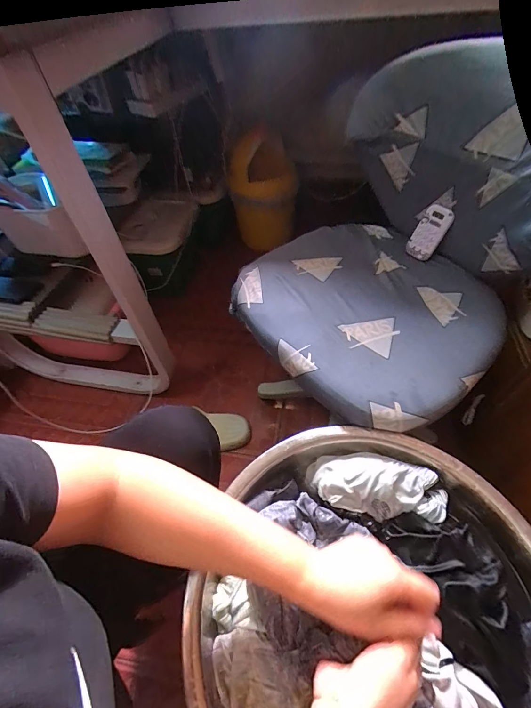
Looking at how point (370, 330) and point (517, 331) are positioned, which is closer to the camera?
point (370, 330)

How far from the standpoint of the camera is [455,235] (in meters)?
0.549

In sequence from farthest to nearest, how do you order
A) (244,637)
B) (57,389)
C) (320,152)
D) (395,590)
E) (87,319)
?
(320,152)
(57,389)
(87,319)
(244,637)
(395,590)

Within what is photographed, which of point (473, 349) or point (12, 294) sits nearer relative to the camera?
point (473, 349)

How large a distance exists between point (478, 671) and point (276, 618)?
19.5 cm

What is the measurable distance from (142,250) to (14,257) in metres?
0.308

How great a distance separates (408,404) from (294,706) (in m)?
0.323

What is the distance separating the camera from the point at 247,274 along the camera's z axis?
610 millimetres

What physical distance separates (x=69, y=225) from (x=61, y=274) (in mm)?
141

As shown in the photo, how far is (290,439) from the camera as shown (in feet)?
1.454

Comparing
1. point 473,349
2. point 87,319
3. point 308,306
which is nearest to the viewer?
point 473,349

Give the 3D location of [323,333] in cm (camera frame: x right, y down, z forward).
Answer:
(8.7, -3.1, 50.2)

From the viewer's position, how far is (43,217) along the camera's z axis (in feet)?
2.439

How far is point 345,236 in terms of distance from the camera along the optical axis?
64.0 centimetres

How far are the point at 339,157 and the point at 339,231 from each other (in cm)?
78.8

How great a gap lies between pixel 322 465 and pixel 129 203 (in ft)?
3.038

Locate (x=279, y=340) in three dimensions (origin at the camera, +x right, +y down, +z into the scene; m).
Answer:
(0.022, -0.020, 0.506)

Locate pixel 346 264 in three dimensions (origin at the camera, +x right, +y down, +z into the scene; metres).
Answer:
(0.145, -0.161, 0.599)

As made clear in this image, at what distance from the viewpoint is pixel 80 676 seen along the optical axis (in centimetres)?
20.9

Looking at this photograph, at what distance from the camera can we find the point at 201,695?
0.304 m

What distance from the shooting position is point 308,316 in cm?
52.5

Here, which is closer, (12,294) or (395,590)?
(395,590)

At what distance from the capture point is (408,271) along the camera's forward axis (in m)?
0.574
